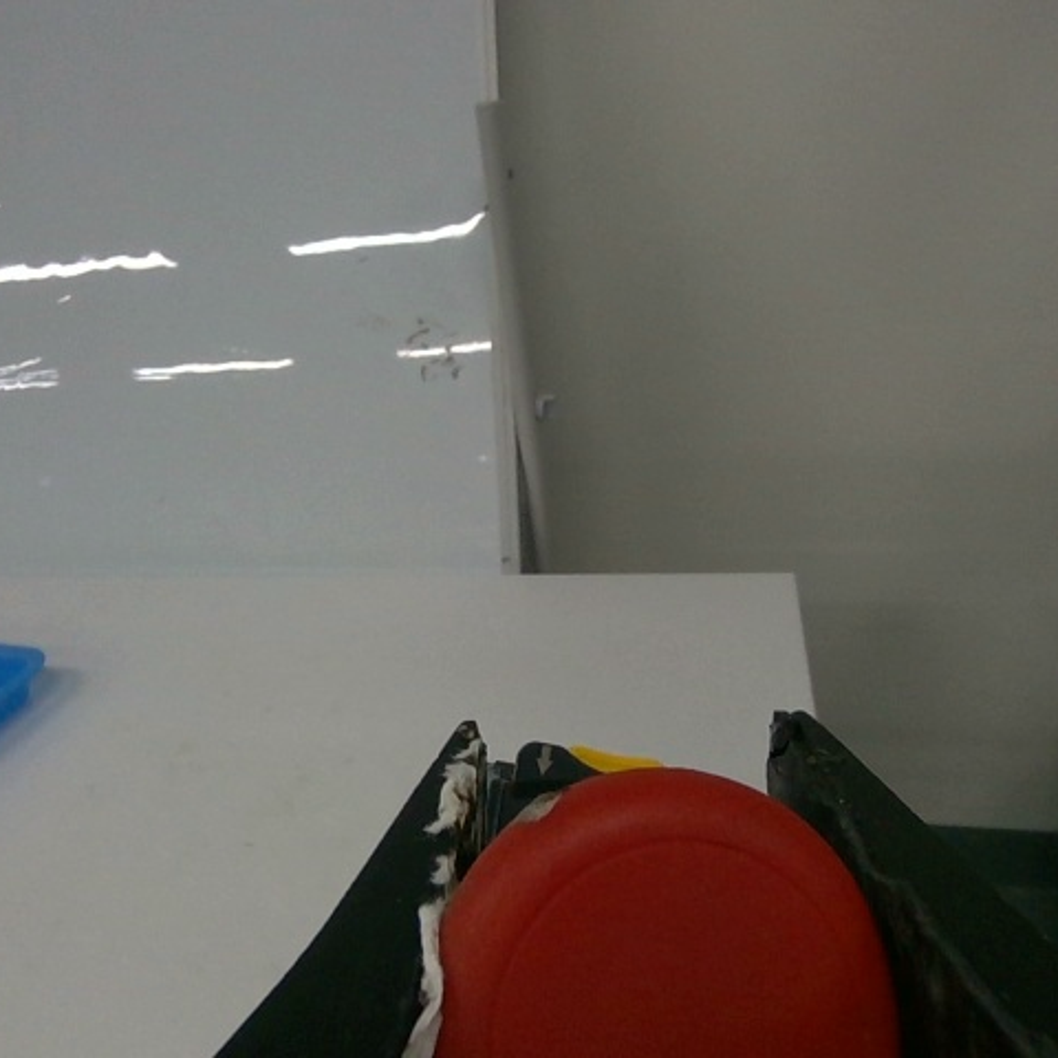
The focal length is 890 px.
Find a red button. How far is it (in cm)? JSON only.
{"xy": [671, 915], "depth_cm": 6.7}
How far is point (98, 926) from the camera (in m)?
0.49
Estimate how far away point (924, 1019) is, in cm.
6.8
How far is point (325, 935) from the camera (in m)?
0.07
